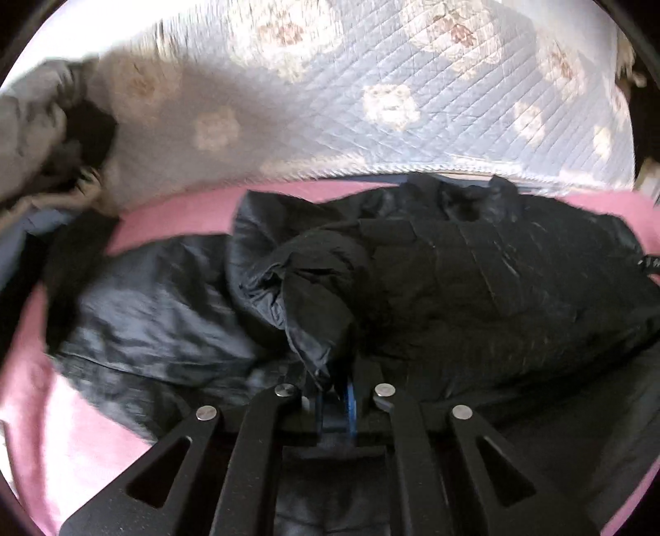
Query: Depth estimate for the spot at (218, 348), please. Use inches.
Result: approximately 6.1 inches
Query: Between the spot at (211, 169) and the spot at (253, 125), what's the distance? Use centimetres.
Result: approximately 10.5 centimetres
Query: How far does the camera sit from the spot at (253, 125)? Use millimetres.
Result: approximately 364 millimetres
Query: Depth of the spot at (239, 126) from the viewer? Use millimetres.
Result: approximately 365 millimetres
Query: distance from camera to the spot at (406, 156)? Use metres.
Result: approximately 0.354 metres
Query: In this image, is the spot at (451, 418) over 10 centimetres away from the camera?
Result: no
